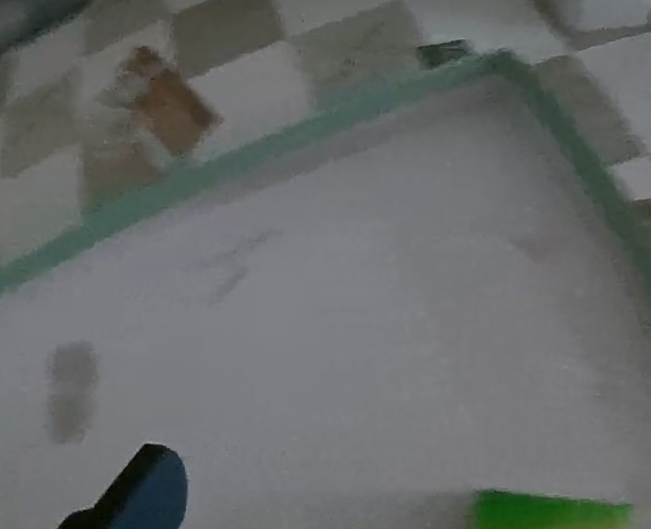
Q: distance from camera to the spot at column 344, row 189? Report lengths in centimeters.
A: 23.5cm
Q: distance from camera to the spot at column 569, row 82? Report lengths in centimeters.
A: 24.1cm
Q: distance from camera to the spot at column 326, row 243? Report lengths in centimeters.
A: 22.7cm
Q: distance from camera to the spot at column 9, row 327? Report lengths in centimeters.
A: 25.3cm
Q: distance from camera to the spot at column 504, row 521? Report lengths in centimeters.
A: 15.0cm
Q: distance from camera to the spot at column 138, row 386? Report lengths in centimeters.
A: 22.3cm
